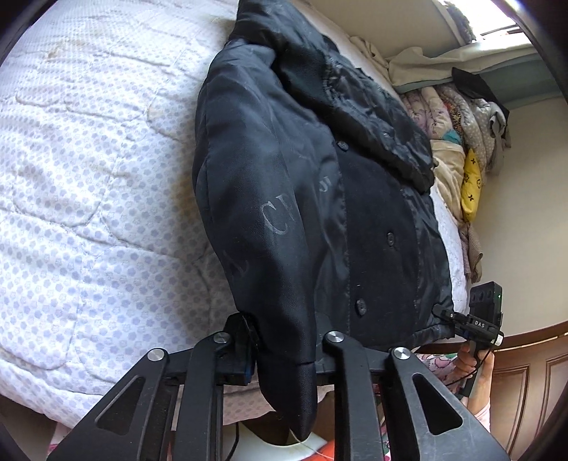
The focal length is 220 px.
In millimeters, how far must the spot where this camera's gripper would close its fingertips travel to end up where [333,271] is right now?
48

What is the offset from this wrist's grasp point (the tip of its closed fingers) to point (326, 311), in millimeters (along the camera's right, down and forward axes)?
(34, 14, 12)

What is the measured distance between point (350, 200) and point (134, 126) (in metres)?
0.18

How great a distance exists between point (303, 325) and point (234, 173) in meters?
0.07

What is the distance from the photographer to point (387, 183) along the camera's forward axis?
252 millimetres

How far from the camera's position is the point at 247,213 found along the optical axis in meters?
0.08

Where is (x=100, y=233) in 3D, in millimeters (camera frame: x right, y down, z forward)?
(-91, -4, 85)

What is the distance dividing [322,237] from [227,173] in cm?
8.3

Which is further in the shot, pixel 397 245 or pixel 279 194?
pixel 397 245

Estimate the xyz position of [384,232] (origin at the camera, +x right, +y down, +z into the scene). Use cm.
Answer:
(11.4, -0.9, 21.2)

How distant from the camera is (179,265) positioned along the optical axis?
109 mm

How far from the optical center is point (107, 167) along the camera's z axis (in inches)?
3.57

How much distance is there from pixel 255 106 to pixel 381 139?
216 mm

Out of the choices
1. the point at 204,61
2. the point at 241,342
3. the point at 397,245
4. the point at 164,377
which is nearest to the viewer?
the point at 164,377

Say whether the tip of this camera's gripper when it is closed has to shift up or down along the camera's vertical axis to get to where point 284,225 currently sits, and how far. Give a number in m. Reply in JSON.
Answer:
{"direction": "up", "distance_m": 0.041}

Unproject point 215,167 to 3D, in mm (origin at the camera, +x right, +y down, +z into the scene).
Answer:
(-27, -32, 89)

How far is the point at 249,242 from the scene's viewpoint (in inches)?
3.13

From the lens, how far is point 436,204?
1.680ft

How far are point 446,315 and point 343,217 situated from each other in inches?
10.45

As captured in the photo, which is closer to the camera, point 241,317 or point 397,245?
point 241,317

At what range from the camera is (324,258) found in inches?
5.82

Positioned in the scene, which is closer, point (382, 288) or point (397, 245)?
point (382, 288)

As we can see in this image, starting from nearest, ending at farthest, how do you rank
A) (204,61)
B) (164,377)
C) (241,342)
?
(164,377), (241,342), (204,61)

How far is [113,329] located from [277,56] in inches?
10.72

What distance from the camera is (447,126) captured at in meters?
0.58

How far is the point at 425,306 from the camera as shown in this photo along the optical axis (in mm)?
251

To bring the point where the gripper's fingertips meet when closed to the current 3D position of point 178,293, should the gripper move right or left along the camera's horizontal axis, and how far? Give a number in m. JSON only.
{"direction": "left", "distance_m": 0.052}
